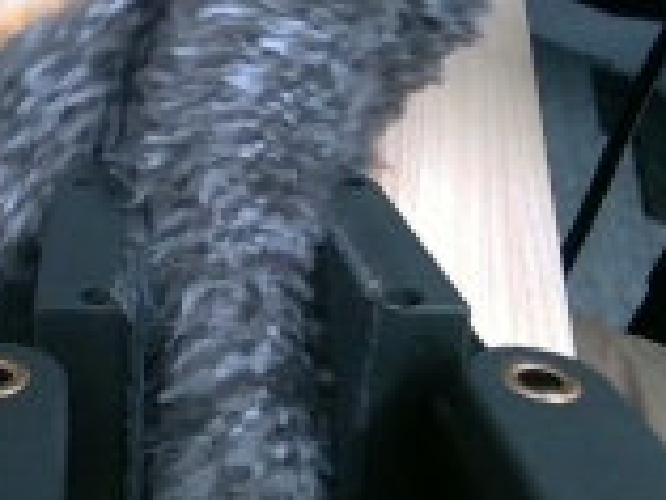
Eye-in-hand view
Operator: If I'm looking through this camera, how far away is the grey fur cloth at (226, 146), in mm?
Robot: Around 86 millimetres.
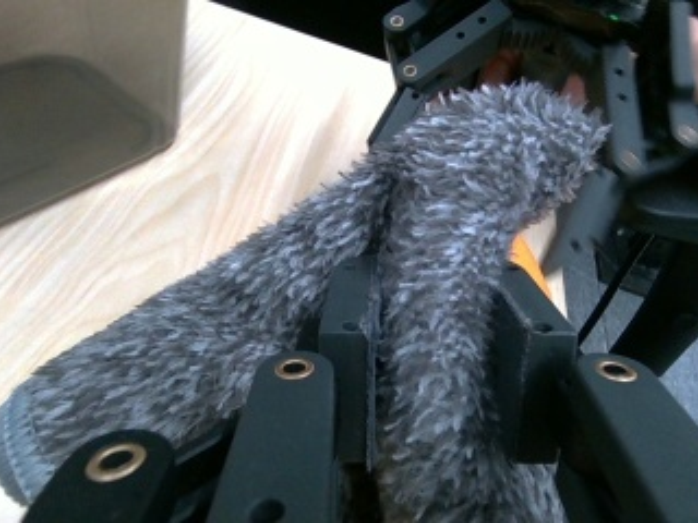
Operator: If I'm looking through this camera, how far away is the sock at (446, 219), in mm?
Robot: Around 97 millimetres.
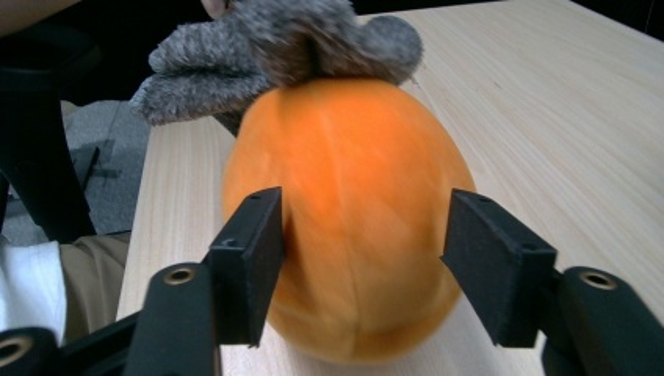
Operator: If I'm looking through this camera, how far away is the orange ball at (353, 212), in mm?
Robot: Around 92 millimetres.
